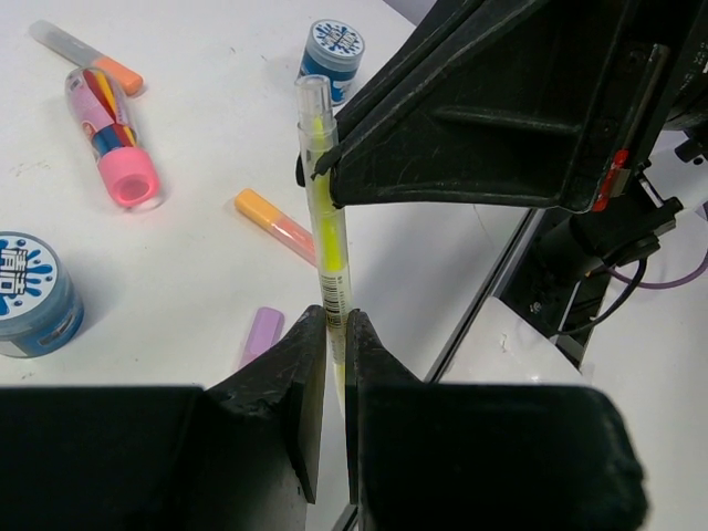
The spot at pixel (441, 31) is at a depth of 12 cm.
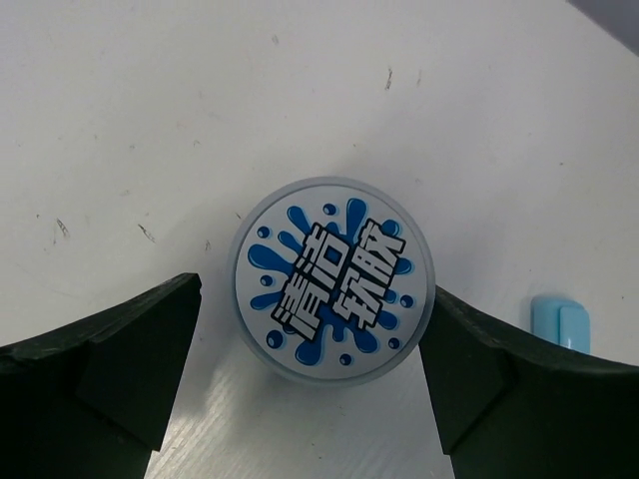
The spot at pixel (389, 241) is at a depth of 12 cm.
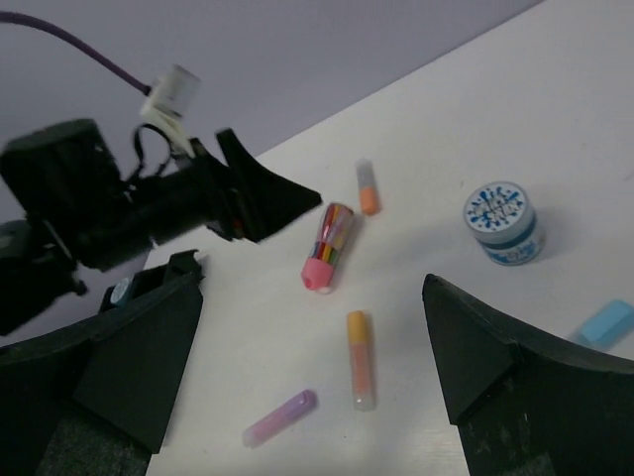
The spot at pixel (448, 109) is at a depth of 60 cm.
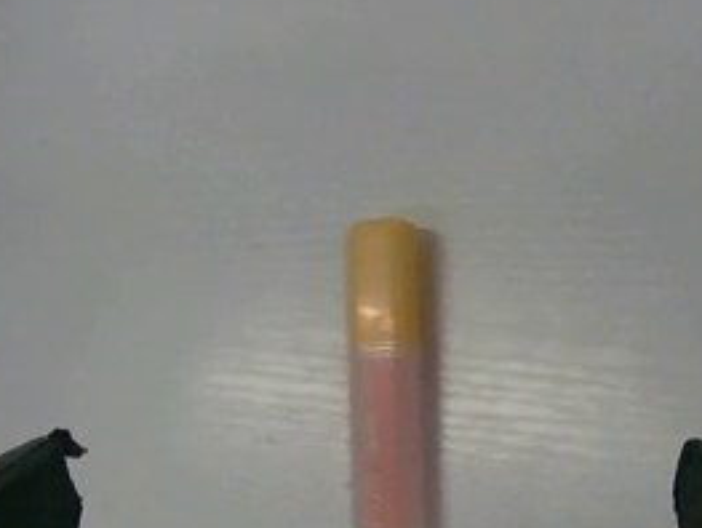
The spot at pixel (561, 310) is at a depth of 32 cm.
